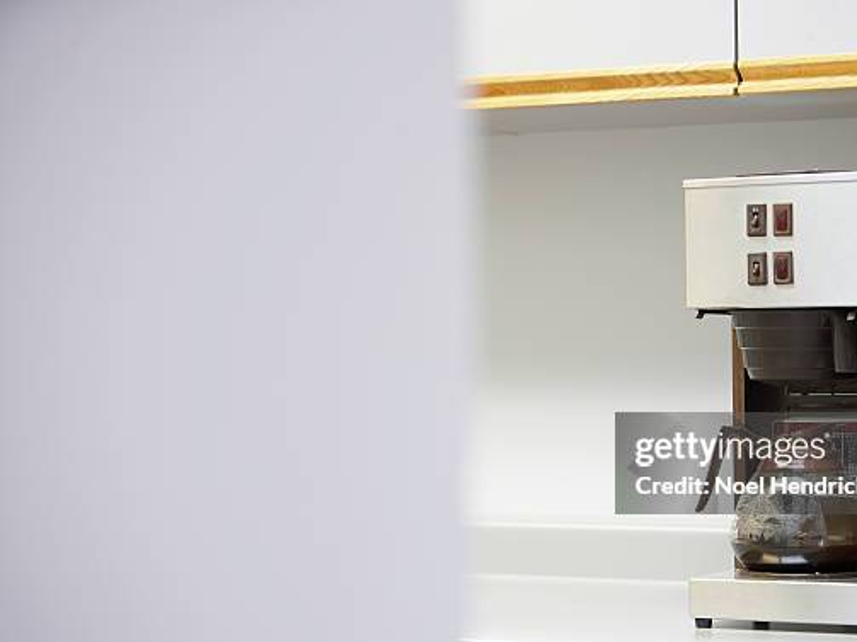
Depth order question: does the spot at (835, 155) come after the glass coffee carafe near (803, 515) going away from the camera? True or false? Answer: True.
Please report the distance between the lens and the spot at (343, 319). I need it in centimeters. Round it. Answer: 111 cm.
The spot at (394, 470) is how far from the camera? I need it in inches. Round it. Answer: 43 in.
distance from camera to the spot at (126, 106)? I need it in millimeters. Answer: 1126 mm.
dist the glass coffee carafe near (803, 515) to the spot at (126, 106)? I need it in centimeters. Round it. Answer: 117 cm.
